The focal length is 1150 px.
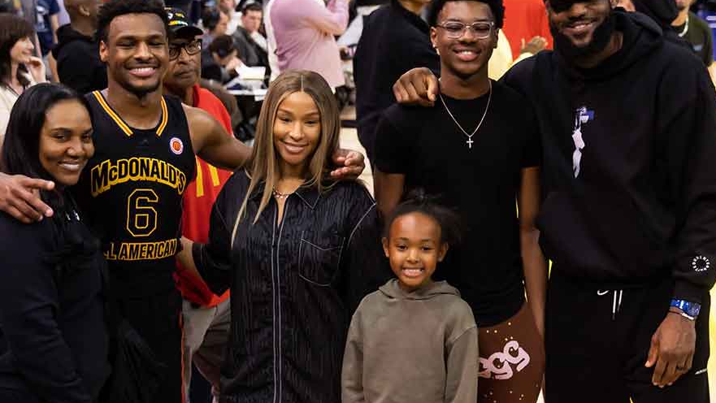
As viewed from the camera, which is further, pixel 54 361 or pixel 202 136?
pixel 202 136

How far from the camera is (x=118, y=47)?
327 centimetres

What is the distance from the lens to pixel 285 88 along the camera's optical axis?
10.3 ft

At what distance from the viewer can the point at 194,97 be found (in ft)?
14.0

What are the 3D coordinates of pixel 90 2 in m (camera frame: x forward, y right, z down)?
(6.34, -1.48, -1.10)

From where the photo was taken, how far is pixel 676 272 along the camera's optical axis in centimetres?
296

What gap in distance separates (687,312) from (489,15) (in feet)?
3.05

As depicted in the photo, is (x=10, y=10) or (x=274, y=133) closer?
(x=274, y=133)

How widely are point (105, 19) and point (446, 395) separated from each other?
145 centimetres

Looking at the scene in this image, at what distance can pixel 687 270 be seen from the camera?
2.94 meters

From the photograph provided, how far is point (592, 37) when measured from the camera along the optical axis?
9.73 feet

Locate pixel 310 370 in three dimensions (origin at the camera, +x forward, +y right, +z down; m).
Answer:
(3.11, -0.13, 0.46)

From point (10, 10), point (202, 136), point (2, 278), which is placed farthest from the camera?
point (10, 10)

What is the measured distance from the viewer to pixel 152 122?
3.33 m

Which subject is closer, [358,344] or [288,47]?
[358,344]

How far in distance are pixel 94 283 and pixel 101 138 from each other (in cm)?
43

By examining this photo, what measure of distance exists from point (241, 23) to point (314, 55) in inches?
73.7

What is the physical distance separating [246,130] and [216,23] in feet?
5.05

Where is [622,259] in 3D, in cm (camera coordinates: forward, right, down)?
(301, 69, 15)

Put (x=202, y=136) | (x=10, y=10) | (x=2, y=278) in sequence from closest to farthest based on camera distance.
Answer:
(x=2, y=278) → (x=202, y=136) → (x=10, y=10)

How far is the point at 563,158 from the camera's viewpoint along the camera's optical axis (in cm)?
307

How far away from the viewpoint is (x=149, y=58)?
10.7ft

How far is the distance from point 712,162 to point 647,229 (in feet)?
0.78
